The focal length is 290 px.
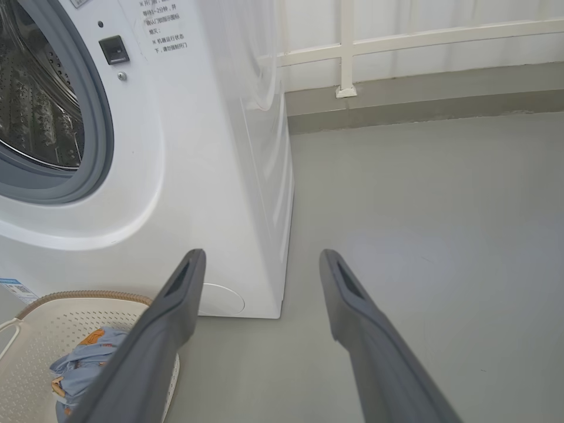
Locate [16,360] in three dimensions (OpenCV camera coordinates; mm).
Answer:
(-441, 249, 420)

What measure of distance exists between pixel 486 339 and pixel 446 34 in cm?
91.4

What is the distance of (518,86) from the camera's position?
0.967 m

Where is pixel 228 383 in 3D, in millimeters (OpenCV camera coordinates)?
(-84, 273, 445)

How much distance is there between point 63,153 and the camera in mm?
486

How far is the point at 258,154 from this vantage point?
1.209 ft

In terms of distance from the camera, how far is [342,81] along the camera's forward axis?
100.3 centimetres

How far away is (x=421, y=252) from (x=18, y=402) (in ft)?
2.494

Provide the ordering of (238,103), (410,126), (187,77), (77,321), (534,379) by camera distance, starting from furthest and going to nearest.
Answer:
(410,126), (77,321), (534,379), (238,103), (187,77)

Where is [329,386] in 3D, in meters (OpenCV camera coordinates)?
(0.069, 0.258, 0.425)

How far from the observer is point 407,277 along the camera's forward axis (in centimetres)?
55.7

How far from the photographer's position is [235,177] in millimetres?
305

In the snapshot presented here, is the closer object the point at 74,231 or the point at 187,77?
the point at 187,77

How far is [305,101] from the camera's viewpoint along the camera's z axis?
3.489 feet

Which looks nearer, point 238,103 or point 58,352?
point 238,103

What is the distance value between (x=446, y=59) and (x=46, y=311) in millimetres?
1395

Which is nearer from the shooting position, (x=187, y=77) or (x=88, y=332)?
(x=187, y=77)

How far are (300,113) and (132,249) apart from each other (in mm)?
778

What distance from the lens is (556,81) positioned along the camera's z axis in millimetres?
968

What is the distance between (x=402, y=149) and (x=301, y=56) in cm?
43.9

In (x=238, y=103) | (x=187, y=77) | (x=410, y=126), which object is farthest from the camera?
(x=410, y=126)

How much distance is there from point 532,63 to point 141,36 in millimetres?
1398

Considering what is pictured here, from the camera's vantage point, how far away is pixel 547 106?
94.7 centimetres
